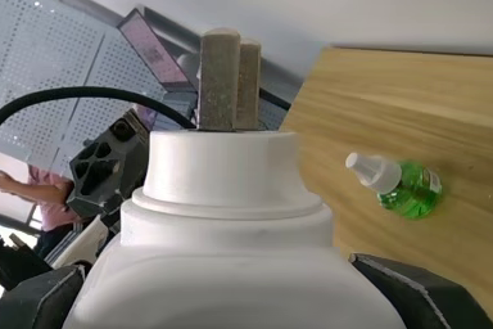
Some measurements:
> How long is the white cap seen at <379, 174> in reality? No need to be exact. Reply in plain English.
The overall length of the white cap seen at <379, 174> works out to 5cm.
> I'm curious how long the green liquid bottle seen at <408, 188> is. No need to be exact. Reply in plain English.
End to end, the green liquid bottle seen at <408, 188> spans about 8cm.
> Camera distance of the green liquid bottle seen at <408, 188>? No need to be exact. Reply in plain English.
The green liquid bottle seen at <408, 188> appears at a camera distance of 41cm.
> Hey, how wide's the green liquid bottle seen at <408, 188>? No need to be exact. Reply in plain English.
A gripper closing on the green liquid bottle seen at <408, 188> needs an opening of about 4cm.
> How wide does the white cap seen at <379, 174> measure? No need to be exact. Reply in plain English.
The estimated width of the white cap seen at <379, 174> is 3cm.
